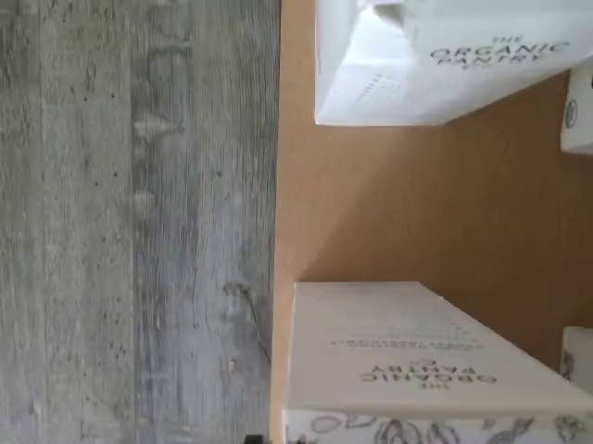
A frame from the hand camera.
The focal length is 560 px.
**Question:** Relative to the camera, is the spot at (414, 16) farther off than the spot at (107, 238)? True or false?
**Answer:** False

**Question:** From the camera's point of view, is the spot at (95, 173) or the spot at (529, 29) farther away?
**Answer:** Farther: the spot at (95, 173)

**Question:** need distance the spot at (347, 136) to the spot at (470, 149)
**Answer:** approx 2.5 inches

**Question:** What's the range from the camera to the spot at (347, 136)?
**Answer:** 11.3 inches or so.

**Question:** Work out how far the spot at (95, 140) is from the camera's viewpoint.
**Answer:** Somewhere near 13.8 inches.

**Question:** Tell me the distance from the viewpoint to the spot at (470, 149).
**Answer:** The camera is 11.3 inches from the spot at (470, 149).

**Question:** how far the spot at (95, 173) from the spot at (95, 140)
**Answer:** They're about 0.8 inches apart.

